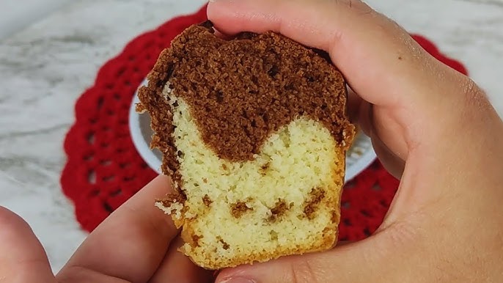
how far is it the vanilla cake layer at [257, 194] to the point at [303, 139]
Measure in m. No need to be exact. 0.02
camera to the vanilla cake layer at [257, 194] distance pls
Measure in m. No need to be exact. 0.27
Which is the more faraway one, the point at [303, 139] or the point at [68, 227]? point at [68, 227]
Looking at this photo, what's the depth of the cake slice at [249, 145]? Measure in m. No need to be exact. 0.26
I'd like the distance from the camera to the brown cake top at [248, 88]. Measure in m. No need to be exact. 0.26
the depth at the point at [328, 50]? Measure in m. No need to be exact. 0.27
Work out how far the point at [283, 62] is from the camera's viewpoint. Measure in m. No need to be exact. 0.26
